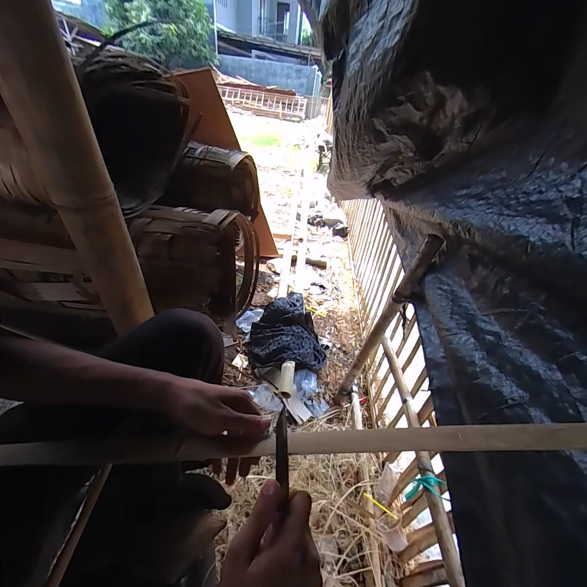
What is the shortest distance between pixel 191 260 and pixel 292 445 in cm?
48.3

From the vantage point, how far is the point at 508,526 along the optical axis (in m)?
0.355

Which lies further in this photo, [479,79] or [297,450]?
[479,79]

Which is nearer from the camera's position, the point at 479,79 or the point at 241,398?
the point at 241,398

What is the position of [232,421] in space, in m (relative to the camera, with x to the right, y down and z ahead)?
(-0.064, 0.135, 0.275)

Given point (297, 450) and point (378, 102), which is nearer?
point (297, 450)

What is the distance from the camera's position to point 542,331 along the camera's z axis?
1.419 feet

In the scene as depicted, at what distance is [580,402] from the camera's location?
35.1 cm

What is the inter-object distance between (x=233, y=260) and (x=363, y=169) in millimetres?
589

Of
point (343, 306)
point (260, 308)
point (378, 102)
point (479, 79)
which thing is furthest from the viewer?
point (343, 306)

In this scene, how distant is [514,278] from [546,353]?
14.7 cm

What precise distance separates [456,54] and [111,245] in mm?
691

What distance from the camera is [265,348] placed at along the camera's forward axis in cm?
135.8

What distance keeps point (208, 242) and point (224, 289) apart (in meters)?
0.269

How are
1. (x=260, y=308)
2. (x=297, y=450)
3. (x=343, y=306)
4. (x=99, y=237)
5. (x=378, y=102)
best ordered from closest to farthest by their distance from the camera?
(x=297, y=450) → (x=99, y=237) → (x=378, y=102) → (x=260, y=308) → (x=343, y=306)

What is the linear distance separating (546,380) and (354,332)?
1.293m

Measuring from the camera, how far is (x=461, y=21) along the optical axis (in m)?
0.420

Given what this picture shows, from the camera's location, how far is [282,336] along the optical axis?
135.3cm

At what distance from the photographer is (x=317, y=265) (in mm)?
2222

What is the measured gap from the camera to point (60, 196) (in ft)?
1.248

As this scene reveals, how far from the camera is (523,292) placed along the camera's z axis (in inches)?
18.80

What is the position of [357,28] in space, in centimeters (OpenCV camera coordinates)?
(16.7, -69.2, 68.2)

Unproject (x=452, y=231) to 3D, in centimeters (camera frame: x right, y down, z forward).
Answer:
(37.8, -14.8, 62.2)
